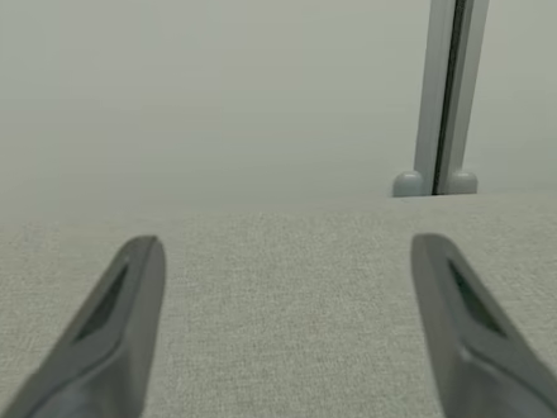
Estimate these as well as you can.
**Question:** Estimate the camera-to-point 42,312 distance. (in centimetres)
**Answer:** 36.0 cm

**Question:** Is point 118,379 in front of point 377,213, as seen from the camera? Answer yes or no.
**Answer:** yes

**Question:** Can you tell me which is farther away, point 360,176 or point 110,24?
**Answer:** point 360,176

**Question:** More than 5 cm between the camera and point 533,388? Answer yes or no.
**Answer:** yes

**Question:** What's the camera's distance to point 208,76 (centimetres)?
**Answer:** 75.3 cm

